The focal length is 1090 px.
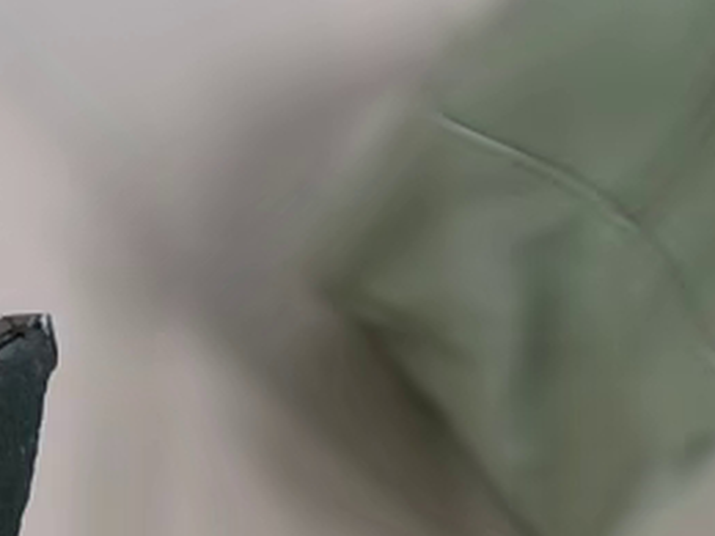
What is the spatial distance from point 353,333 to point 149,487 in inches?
2.69

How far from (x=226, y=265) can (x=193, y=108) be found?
0.196ft

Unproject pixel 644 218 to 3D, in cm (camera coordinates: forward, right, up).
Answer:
(20.0, 5.3, 0.9)

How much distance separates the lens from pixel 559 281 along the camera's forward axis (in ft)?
0.69

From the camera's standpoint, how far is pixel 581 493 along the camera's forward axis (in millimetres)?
227

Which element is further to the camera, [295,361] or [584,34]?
[295,361]

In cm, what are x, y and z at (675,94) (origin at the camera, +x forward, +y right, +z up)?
(19.4, 5.7, 3.1)

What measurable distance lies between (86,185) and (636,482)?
5.78 inches

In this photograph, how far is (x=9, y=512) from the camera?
0.09 meters

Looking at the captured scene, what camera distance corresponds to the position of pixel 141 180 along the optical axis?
0.28 m

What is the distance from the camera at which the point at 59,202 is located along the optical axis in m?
0.26

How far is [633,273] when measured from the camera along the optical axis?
20.3 cm

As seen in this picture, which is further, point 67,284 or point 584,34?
point 67,284

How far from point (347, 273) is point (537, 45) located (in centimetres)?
6.6

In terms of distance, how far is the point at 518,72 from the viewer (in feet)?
0.66

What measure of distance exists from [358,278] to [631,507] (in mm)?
75

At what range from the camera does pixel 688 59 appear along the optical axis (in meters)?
0.19

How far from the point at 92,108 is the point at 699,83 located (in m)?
0.16

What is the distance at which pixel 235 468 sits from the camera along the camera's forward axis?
0.23m

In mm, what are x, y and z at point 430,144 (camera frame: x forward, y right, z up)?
(210, 14, 24)
